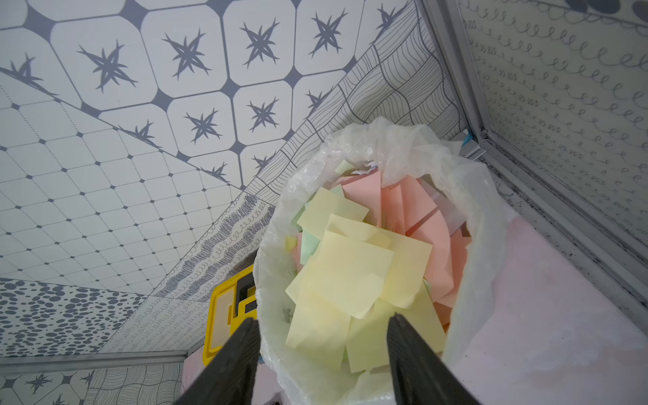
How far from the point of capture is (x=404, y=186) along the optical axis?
205 mm

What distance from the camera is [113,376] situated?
2.444 feet

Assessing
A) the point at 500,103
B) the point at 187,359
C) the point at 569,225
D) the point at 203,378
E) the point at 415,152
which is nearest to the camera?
the point at 203,378

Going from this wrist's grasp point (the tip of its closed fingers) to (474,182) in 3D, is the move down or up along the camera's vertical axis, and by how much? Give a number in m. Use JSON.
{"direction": "up", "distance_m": 0.061}

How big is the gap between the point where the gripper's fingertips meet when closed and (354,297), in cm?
9.5

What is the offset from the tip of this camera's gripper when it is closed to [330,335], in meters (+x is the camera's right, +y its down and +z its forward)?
(0.008, 0.058, 0.098)

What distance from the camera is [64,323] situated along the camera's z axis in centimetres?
57.8

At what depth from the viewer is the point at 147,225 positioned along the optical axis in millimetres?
433

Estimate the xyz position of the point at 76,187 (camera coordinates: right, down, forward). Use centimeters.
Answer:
(-37.8, -1.6, 35.0)

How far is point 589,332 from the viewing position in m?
0.271

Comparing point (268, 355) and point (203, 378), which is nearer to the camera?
point (203, 378)

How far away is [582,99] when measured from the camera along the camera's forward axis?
0.721ft

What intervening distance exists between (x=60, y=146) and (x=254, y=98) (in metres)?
0.267

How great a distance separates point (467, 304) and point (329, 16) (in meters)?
0.322

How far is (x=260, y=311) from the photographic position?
229 millimetres

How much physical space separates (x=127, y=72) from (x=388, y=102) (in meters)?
0.370

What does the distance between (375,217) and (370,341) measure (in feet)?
0.311

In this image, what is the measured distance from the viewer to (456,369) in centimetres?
33.9

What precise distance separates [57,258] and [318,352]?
0.555 meters

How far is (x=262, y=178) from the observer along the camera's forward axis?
16.78 inches

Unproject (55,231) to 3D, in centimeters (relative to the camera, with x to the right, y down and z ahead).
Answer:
(-46.0, 5.2, 39.2)

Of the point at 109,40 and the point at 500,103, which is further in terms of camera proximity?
the point at 500,103

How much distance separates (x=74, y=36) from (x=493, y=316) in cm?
61.5

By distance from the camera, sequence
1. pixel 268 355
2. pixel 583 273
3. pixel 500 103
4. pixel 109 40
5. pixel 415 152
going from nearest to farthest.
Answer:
pixel 415 152, pixel 268 355, pixel 109 40, pixel 583 273, pixel 500 103

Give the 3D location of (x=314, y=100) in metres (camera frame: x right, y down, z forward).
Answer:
(-0.010, -0.143, 0.353)

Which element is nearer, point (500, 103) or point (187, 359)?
point (500, 103)

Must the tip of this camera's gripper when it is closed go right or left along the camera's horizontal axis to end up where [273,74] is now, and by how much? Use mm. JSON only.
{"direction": "left", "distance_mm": 67}
